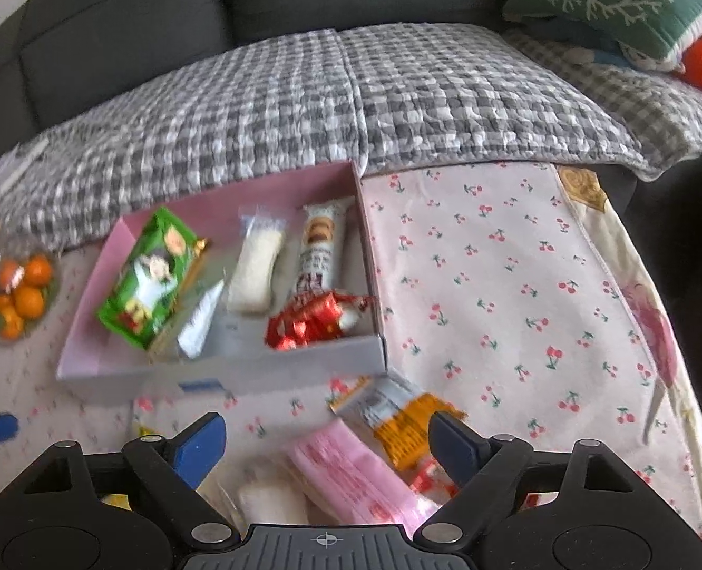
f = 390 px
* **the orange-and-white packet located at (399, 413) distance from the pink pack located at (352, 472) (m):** 0.050
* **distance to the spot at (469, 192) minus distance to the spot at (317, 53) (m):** -0.212
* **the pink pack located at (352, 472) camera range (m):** 0.181
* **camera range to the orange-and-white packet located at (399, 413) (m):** 0.218
